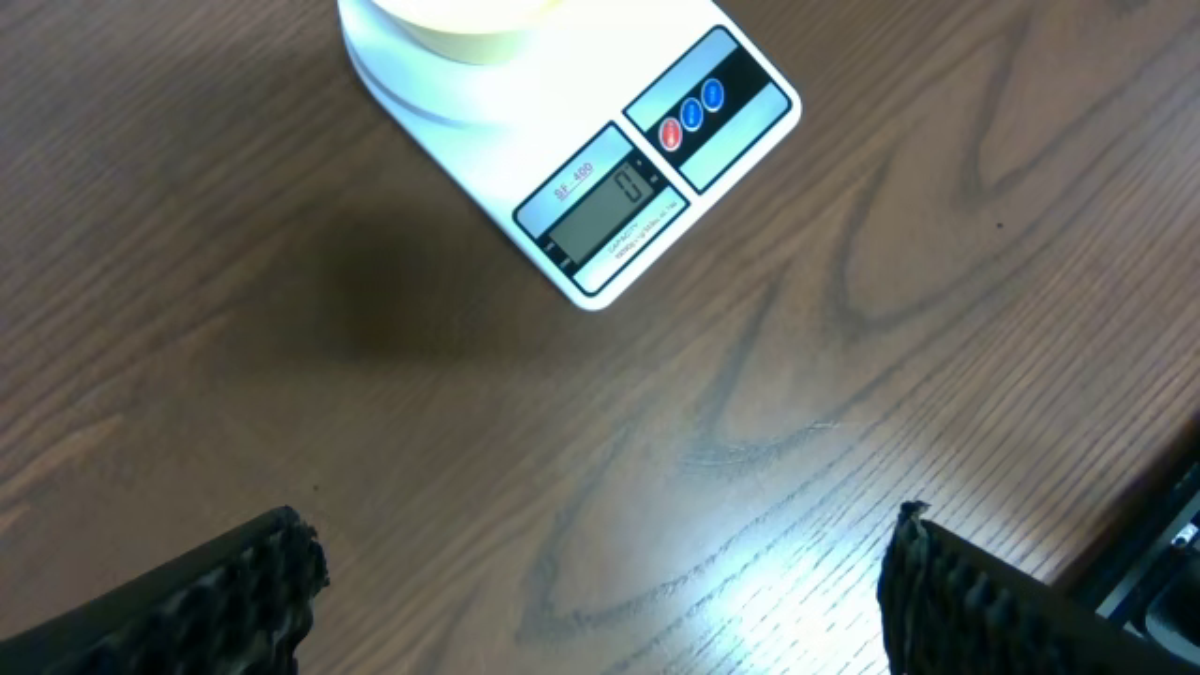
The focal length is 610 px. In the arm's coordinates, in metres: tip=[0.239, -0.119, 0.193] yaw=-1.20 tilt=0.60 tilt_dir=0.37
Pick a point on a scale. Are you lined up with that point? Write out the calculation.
Scale: at (597, 137)
Where the gripper would land if lowered straight down: (603, 466)
Gap right in the picture ~ -0.004 m
Gap up in the picture ~ 0.154 m
Picture right, in the arm's axes = (cos(yaw), sin(yaw)) = (cos(-1.20), sin(-1.20)) = (0.362, -0.932)
Picture up, in the arm's axes = (-sin(yaw), cos(yaw)) = (0.932, 0.362)
Move = gap right * picture right + gap up * picture up = -0.004 * (0.362, -0.932) + 0.154 * (0.932, 0.362) = (0.142, 0.059) m
Goal = tip + move = (0.239, -0.119) + (0.142, 0.059) = (0.381, -0.060) m
Length of the move = sqrt(0.142**2 + 0.059**2) = 0.154 m
Lined up (within 0.02 m)? 0.154 >= 0.02, so no
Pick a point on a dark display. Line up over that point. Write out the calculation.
Dark display: at (623, 194)
Where the gripper would land if lowered straight down: (603, 466)
Gap right in the picture ~ 0.008 m
Gap up in the picture ~ 0.128 m
Picture right, in the arm's axes = (cos(yaw), sin(yaw)) = (cos(-1.20), sin(-1.20)) = (0.362, -0.932)
Picture up, in the arm's axes = (-sin(yaw), cos(yaw)) = (0.932, 0.362)
Move = gap right * picture right + gap up * picture up = 0.008 * (0.362, -0.932) + 0.128 * (0.932, 0.362) = (0.122, 0.039) m
Goal = tip + move = (0.239, -0.119) + (0.122, 0.039) = (0.361, -0.080) m
Length of the move = sqrt(0.122**2 + 0.039**2) = 0.128 m
Already lined up (within 0.02 m)? 0.128 >= 0.02, so no
